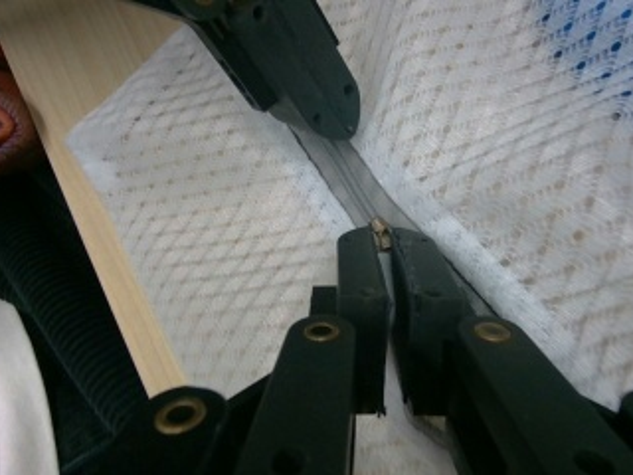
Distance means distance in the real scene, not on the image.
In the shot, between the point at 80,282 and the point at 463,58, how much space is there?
15.5 centimetres

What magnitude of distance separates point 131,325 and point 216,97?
0.08 m

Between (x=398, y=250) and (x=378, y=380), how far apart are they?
27 mm

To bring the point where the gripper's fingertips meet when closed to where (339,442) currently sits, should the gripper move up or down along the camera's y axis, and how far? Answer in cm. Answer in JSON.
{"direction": "down", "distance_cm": 1.7}

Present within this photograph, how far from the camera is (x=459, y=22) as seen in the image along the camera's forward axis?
122 millimetres

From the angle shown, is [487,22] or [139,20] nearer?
[487,22]

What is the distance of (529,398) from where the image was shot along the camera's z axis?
5.3cm

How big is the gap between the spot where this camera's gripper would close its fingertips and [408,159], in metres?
0.03

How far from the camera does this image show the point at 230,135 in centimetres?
14.1

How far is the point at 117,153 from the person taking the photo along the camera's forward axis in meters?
0.15

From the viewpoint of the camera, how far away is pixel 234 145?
0.14 m

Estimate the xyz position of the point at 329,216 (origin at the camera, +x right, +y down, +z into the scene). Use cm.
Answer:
(0.4, -0.6, 12.6)

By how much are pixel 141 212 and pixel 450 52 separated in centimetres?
11.0

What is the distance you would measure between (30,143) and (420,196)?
147 millimetres

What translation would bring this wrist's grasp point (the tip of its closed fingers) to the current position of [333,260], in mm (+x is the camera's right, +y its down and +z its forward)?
(-12, 0, 12)

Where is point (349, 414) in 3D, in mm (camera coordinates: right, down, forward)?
(4, 22, 53)

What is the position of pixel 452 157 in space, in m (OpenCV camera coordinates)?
(0.038, -0.022, 0.117)

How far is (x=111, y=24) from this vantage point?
0.553 feet

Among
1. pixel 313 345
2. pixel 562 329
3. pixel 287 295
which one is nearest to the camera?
pixel 313 345

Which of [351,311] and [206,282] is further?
[206,282]

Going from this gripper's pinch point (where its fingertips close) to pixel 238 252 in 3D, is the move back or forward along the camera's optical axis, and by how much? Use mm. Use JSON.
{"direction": "forward", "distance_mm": 23}

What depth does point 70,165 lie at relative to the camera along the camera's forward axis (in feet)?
0.54

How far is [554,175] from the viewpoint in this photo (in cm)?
10.6

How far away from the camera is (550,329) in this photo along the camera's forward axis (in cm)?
10.1

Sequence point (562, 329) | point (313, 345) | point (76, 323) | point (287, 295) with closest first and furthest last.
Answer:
point (313, 345), point (562, 329), point (287, 295), point (76, 323)

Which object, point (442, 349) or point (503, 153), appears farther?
point (503, 153)
